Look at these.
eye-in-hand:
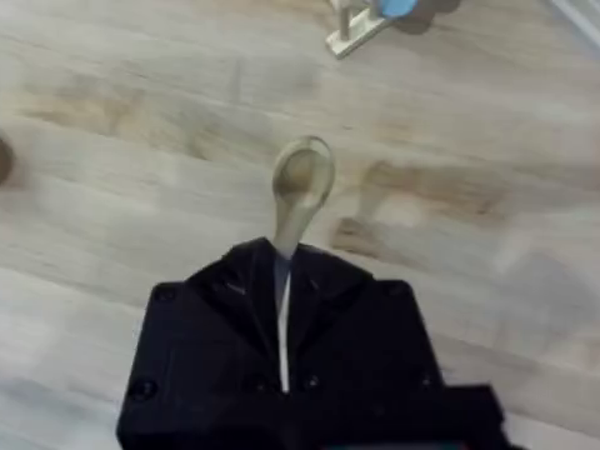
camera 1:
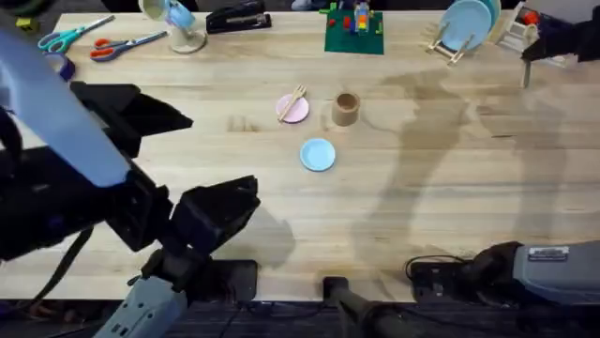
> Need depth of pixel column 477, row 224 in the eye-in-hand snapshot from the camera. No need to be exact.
About 14 inches
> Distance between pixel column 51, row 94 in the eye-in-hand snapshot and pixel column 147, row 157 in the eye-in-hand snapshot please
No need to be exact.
About 4 inches
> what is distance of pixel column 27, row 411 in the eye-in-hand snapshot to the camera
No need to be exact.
About 16 inches
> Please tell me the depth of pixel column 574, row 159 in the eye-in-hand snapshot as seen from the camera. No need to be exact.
About 14 inches
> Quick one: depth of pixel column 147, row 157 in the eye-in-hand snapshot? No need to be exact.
About 15 inches
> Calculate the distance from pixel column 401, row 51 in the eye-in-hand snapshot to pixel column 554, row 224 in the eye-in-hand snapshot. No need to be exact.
About 7 inches
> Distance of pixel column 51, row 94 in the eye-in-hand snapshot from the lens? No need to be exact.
About 15 inches
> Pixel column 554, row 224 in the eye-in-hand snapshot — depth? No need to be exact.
About 14 inches
